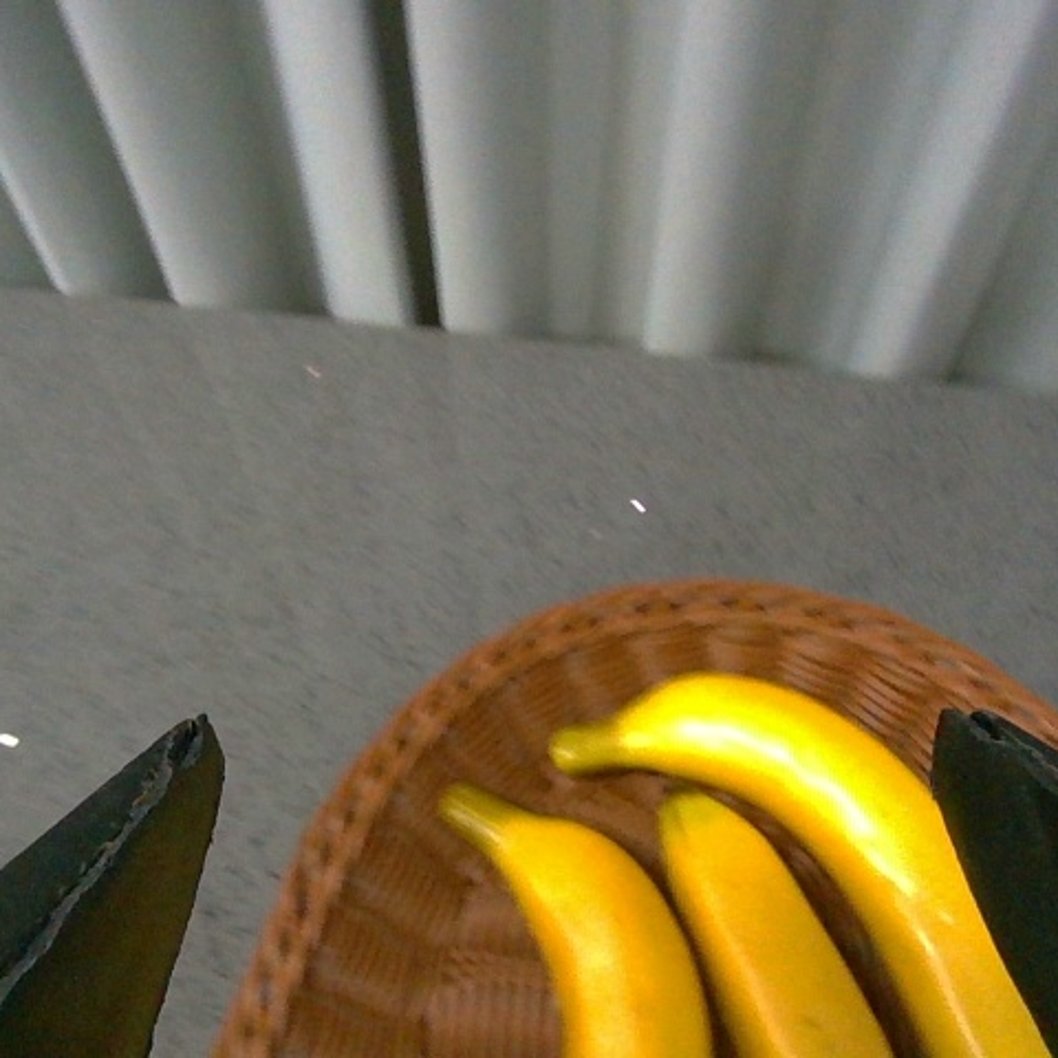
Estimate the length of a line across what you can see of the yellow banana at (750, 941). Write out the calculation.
Real size ≈ 3.7 cm
Edges: (704, 966), (813, 908)
Size in pixels = √((813 - 704)² + (966 - 908)²) = 123 px
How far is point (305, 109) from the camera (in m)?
0.437
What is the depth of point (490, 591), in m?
0.389
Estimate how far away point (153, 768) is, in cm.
8.9
